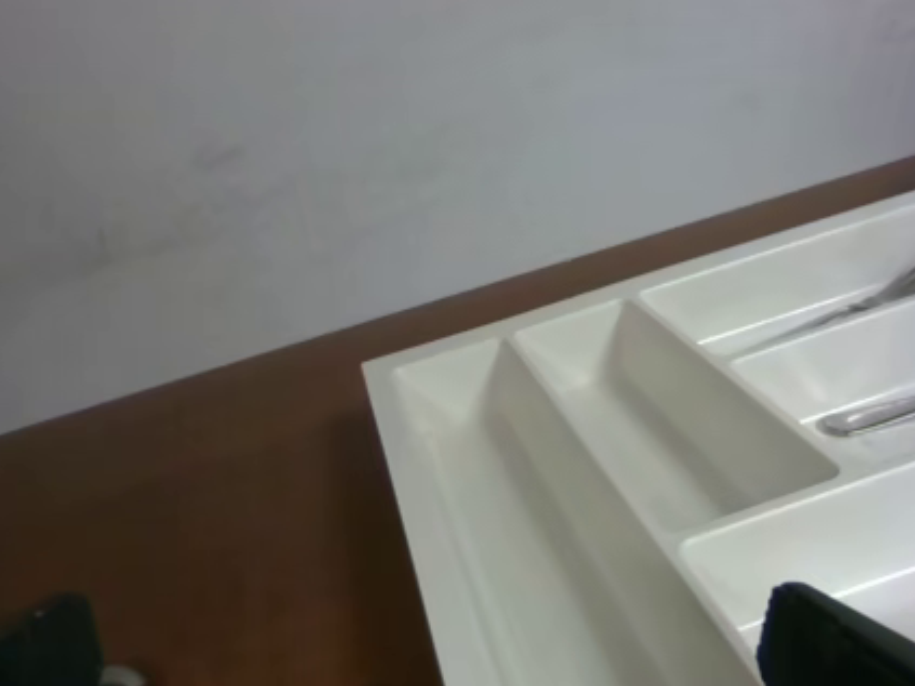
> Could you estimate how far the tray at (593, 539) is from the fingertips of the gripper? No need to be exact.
240 millimetres
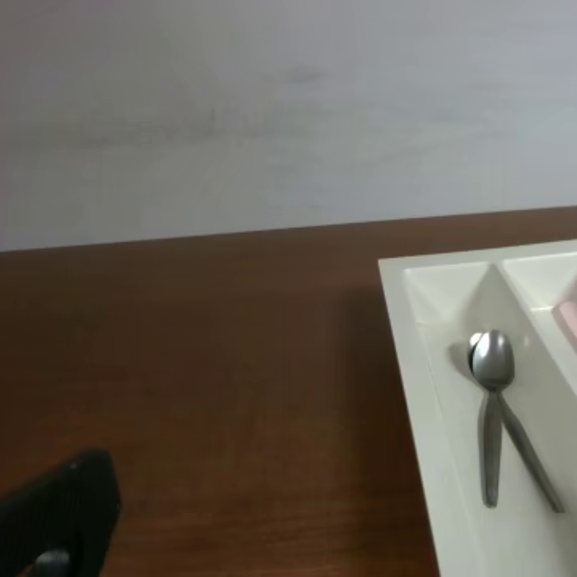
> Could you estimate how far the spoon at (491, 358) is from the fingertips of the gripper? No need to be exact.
278 millimetres
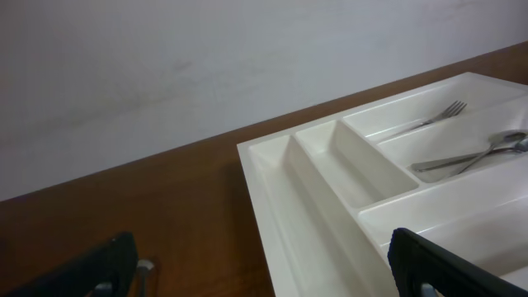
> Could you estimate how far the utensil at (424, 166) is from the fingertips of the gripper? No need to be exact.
349 millimetres
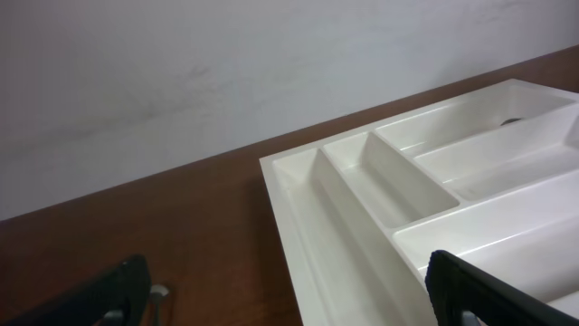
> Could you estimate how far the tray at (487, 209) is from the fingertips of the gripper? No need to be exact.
257 millimetres
